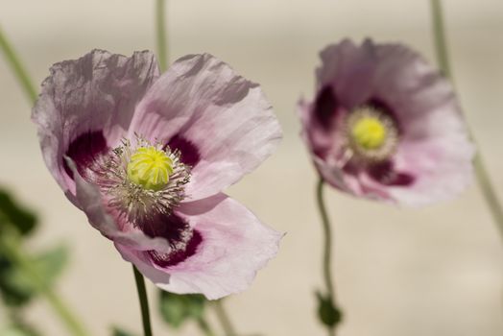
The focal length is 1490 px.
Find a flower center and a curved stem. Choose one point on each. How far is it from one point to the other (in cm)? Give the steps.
Flower center: pixel (143, 180), depth ≈ 52.7 cm
Curved stem: pixel (326, 239), depth ≈ 57.8 cm
Gap across the image ≈ 7.1 cm
Depth gap = 57.8 - 52.7 = 5.1 cm
Straight-line distance = sqrt(gap across the image^2 + depth gap^2) = sqrt(7.1^2 + 5.1^2) = 8.7 cm
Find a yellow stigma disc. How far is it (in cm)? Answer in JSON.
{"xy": [150, 168], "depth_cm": 52.1}
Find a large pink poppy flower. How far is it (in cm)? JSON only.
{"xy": [161, 163], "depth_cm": 52.2}
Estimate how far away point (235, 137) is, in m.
0.52
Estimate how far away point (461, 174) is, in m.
0.63
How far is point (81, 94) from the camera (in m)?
0.49
